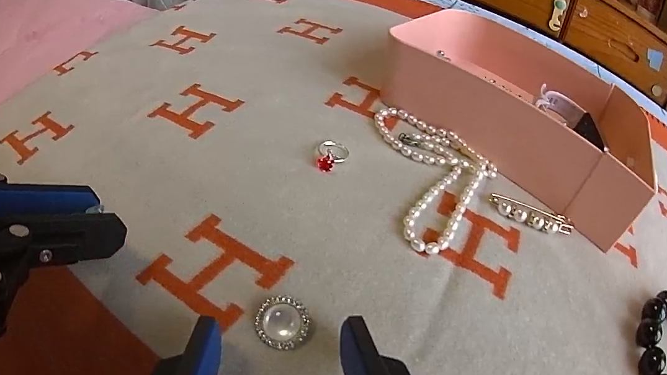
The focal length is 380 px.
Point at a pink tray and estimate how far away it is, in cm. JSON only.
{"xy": [515, 123], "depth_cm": 16.3}
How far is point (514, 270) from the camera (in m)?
0.147
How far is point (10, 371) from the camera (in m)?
0.118
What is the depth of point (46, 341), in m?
0.128
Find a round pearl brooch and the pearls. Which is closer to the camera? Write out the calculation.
Round pearl brooch: pixel (283, 322), depth: about 13.7 cm
Pearls: pixel (440, 185), depth: about 17.5 cm
Compare the depths: 13.7 < 17.5
Closer to the camera: round pearl brooch
